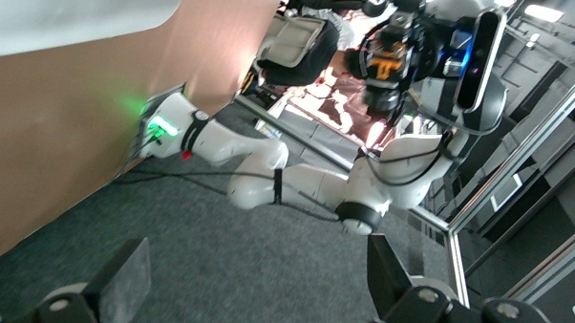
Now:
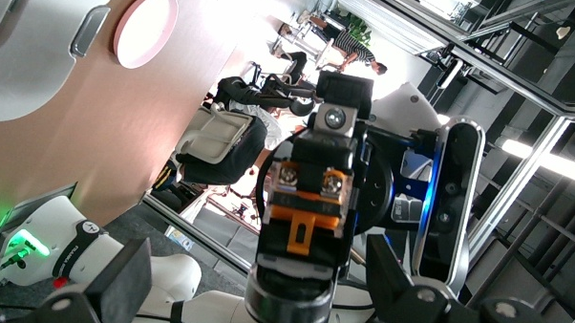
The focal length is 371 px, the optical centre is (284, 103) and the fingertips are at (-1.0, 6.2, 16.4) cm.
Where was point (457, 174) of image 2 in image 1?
[484, 43]
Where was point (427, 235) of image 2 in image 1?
[462, 81]
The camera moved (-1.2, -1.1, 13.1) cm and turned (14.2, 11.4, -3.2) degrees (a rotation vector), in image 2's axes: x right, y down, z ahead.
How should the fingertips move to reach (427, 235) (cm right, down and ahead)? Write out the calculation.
Match in image 1: (462, 81)
Lens distortion: small
Corrected for the turn = (462, 81) rotated by (-14.2, -11.4, 3.2) degrees = (379, 180)
Parallax in y = 180 - 235 = -55 px
Pixels from centre = 180 - 103 = 77 px
Depth = (focal length * move down - pixels from centre * move ahead) / parallax = (371 * (-1.1) - 77 * 13.1) / (-55) = (-408.1 - 1008.7) / (-55) = -1416.8 / (-55) = 25.8 cm
Right of the camera ≈ 10.1 cm
Down from the camera ≈ 9.2 cm
From the fingertips = (right, down, depth) - fingertips = (10.1, 9.2, 25.8) - (-1.0, 6.2, 16.4) = (11.1, 3.0, 9.4) cm
Would the fingertips close on that exact spot? no
